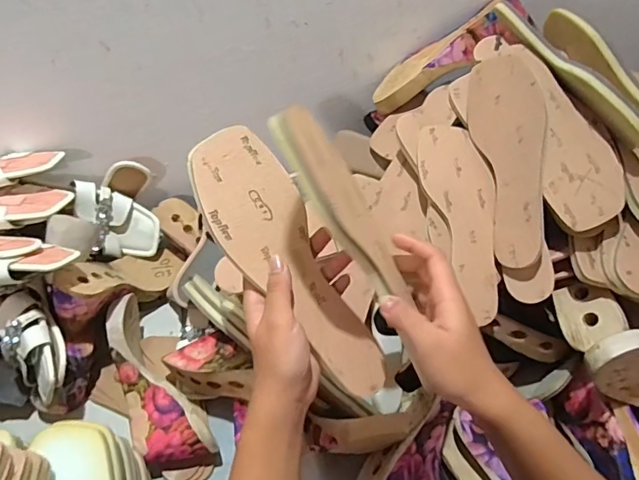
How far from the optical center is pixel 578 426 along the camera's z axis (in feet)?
1.741

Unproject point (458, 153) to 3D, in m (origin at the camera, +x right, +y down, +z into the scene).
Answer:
(0.164, -0.101, 0.561)

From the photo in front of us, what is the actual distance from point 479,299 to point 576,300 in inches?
4.65

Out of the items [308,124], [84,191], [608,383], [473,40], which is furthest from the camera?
[84,191]

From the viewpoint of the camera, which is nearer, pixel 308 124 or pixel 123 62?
pixel 308 124

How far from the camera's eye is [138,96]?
645 millimetres

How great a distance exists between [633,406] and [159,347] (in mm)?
588

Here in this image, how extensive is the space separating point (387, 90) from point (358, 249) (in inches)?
15.79

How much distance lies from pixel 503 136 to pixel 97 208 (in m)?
0.558

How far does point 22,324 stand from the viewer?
54.2 cm

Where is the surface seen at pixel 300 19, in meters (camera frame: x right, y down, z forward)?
(-0.025, -0.284, 0.613)

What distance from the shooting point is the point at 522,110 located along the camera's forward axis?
52.3cm

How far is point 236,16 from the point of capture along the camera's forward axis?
597 mm

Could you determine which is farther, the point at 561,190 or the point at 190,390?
the point at 190,390

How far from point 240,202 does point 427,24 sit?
453mm

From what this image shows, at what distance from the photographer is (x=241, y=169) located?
38.7 cm

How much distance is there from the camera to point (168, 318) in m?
0.718

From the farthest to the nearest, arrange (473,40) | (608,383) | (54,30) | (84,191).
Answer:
(84,191) → (473,40) → (54,30) → (608,383)

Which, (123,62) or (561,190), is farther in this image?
(123,62)

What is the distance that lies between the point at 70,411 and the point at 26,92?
417 millimetres

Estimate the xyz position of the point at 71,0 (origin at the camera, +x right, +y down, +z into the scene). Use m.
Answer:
(-0.285, -0.275, 0.547)

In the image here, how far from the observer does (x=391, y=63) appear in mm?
687

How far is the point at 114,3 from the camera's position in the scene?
22.17 inches
